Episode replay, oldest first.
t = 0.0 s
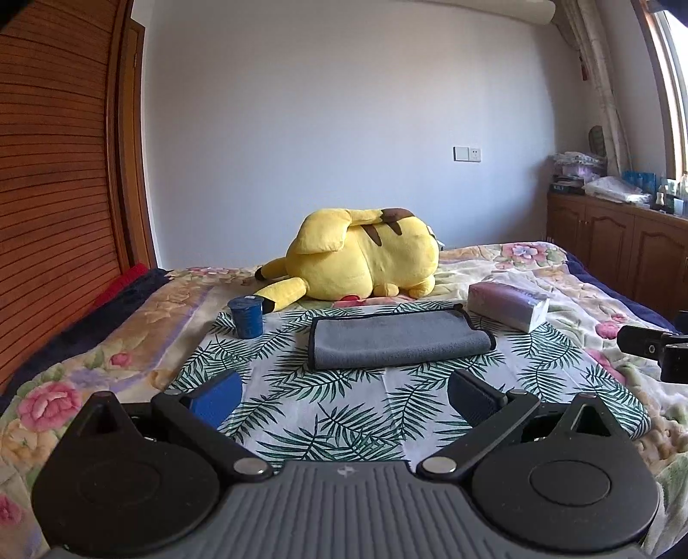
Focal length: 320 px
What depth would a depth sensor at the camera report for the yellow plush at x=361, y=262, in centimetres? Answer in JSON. {"estimate_cm": 75.1}
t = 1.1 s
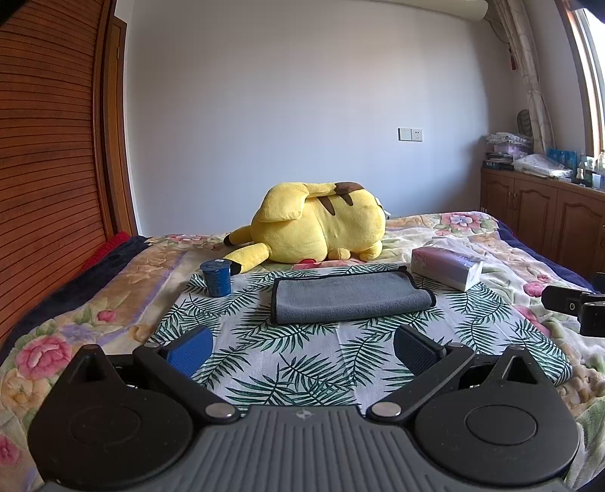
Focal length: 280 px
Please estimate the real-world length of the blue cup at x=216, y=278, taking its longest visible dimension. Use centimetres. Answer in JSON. {"estimate_cm": 8.0}
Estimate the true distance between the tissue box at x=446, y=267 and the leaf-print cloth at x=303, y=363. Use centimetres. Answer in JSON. {"estimate_cm": 37.2}
